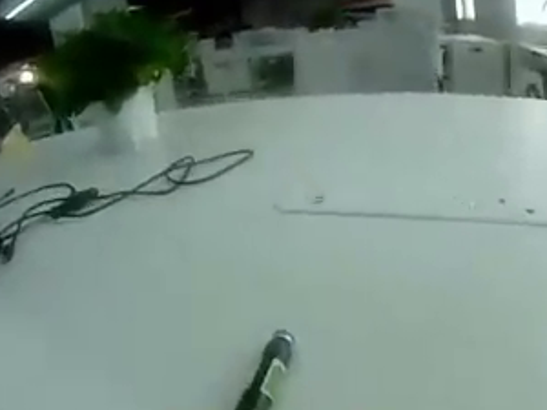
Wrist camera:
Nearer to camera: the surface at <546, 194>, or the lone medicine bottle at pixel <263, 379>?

The lone medicine bottle at pixel <263, 379>

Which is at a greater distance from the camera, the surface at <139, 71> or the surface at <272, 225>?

The surface at <139, 71>

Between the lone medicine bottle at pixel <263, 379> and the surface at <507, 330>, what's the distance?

0.163 m

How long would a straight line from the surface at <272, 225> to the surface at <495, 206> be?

0.233 m

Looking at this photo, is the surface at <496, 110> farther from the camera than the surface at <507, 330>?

Yes

